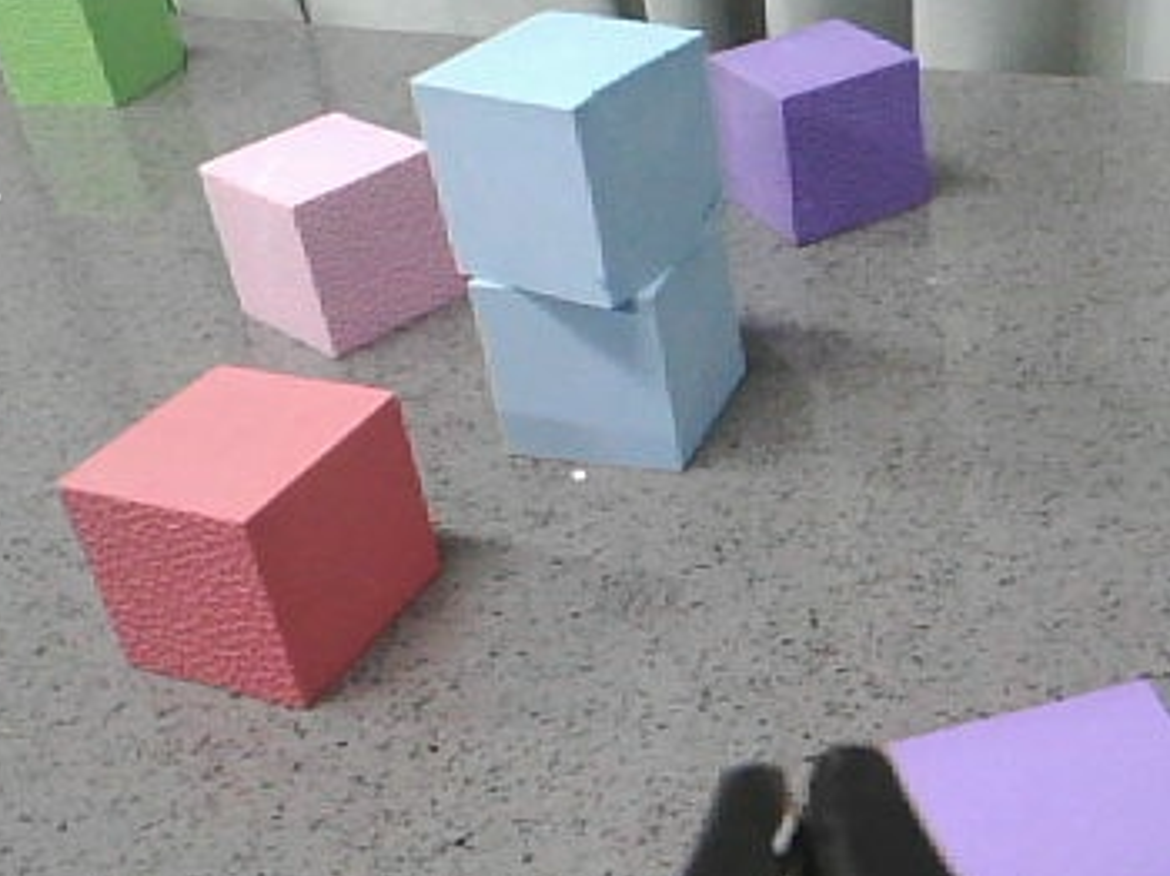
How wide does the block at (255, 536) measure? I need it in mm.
85
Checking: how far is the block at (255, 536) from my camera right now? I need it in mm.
397
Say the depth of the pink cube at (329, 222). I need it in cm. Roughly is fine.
56
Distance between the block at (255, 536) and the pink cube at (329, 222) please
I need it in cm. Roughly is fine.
19
